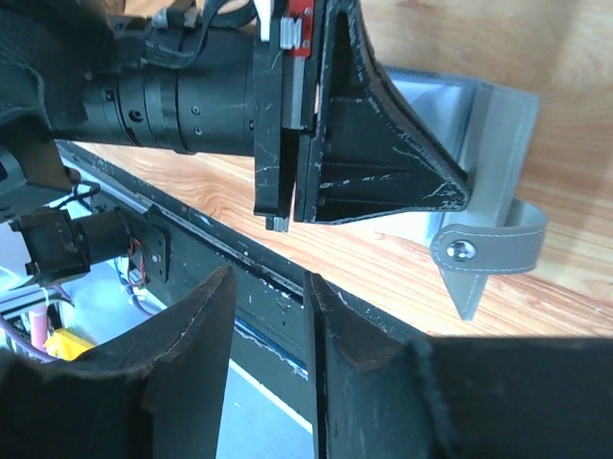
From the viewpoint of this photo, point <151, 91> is 15.5 centimetres away.
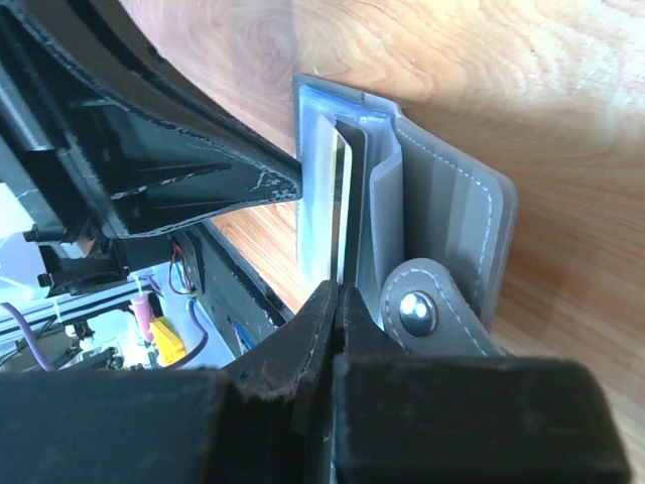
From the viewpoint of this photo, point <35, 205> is 17.1 centimetres away.
